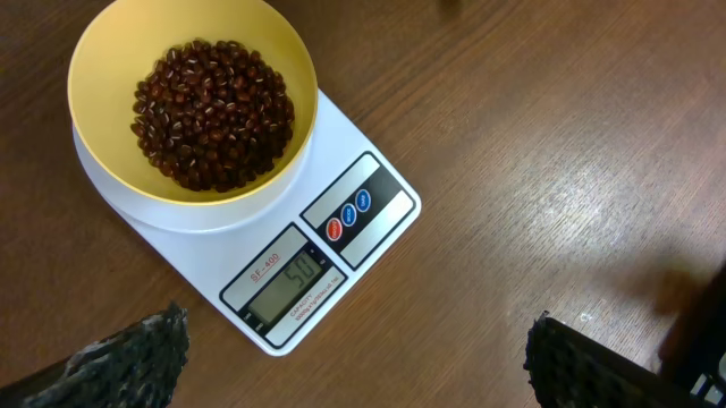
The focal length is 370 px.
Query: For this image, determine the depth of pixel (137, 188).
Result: 17.8 cm from the camera.
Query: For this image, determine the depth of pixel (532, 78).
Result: I'd estimate 32.4 cm.
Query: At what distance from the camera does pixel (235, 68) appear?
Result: Around 22.8 cm.
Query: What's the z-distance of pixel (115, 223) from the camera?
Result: It's roughly 25.1 cm from the lens.
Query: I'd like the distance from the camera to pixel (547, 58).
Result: Close to 32.9 cm.
